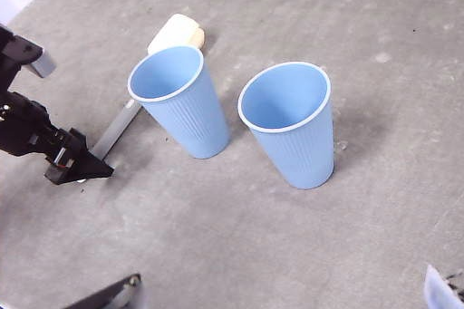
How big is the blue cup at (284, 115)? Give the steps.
Actual size ~ 11.4 cm
Edge pixels: (282, 64), (288, 182)
Size in pixels = sqrt((288 - 282)**2 + (182 - 64)**2) = 118 px
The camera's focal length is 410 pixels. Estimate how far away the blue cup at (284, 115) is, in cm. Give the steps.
Depth = focal length * actual size / size in pixels = 410 * 11.4 / 118 = 39.6 cm
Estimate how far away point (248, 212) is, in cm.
43.0
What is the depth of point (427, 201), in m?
0.383
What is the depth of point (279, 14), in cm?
59.9
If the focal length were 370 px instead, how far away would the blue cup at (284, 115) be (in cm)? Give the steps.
Depth = focal length * actual size / size in pixels = 370 * 11.4 / 118 = 35.7 cm
